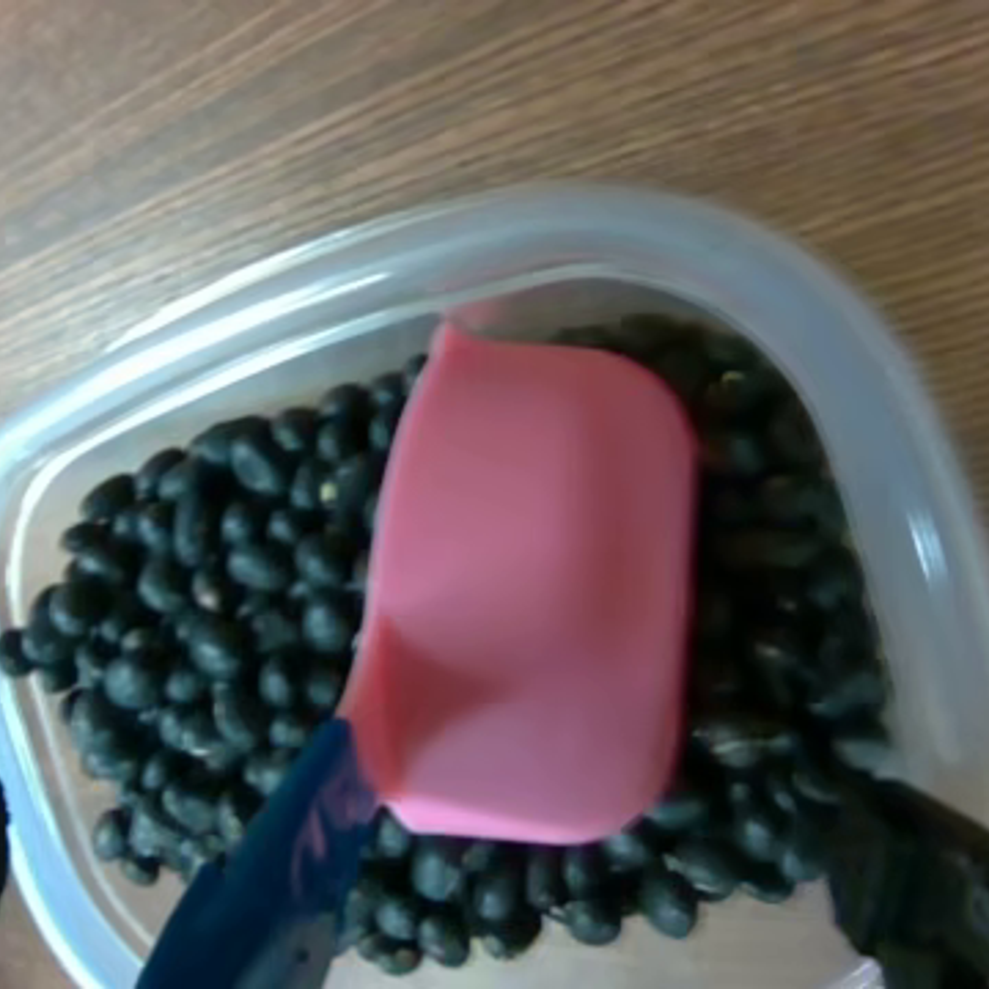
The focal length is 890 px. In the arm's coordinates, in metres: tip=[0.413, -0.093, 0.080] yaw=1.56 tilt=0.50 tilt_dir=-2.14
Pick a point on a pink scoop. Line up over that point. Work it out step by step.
Pink scoop: pixel (515, 685)
Where the gripper would land: (495, 750)
Gap right in the image: about 0.002 m
Gap up in the image: about 0.009 m
Image right, in the arm's axes = (cos(yaw), sin(yaw)) = (cos(1.56), sin(1.56)) = (0.011, 1.000)
Image up, in the arm's axes = (-sin(yaw), cos(yaw)) = (-1.000, 0.011)
Move = gap right * image right + gap up * image up = 0.002 * (0.011, 1.000) + 0.009 * (-1.000, 0.011) = (-0.009, 0.002) m
New position = tip + move = (0.413, -0.093) + (-0.009, 0.002) = (0.404, -0.091) m
Length of the move = sqrt((-0.009)^2 + 0.002^2) = 0.009 m
Lined up before moving (within 0.02 m)? 0.009 < 0.02, so yes
